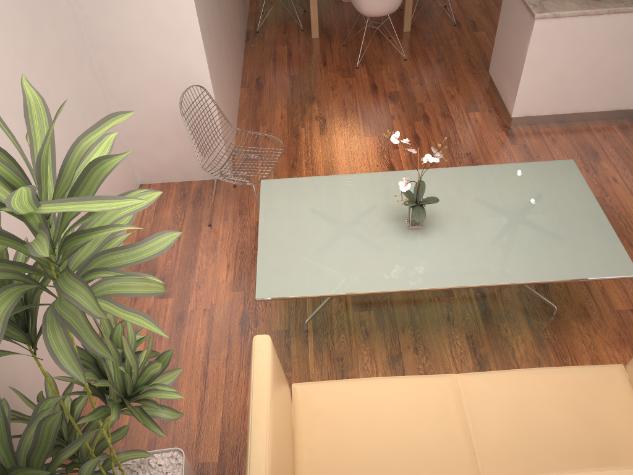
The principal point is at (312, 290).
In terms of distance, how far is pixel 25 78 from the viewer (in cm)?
132

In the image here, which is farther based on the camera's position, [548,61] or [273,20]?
[273,20]

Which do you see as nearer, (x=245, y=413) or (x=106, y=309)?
(x=106, y=309)

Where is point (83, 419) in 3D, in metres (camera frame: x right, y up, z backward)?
(-0.63, -0.36, -1.51)

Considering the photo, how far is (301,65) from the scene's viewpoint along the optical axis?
5.32 metres

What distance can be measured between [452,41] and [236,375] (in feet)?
13.9

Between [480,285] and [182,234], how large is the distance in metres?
2.12

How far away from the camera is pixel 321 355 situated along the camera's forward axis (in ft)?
10.2

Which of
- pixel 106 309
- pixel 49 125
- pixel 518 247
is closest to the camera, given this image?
pixel 49 125

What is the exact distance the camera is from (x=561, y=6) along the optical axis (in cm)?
382

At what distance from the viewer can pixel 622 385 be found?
2417 millimetres

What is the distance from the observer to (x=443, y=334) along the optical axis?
10.3ft

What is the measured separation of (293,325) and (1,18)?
2.08 metres

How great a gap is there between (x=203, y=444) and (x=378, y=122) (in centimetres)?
307

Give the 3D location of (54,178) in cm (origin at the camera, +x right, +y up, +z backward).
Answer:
(-65, 28, -138)

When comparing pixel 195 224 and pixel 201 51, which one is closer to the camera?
pixel 201 51

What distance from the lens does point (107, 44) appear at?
11.2 ft

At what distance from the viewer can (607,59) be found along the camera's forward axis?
159 inches

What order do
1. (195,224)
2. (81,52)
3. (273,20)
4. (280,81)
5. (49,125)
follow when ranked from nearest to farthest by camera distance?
(49,125) → (81,52) → (195,224) → (280,81) → (273,20)

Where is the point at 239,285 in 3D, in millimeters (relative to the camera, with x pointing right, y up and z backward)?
(-467, 33, -3489)

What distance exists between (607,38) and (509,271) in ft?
7.88

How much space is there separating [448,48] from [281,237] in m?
3.55

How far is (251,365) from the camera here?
2.14 m
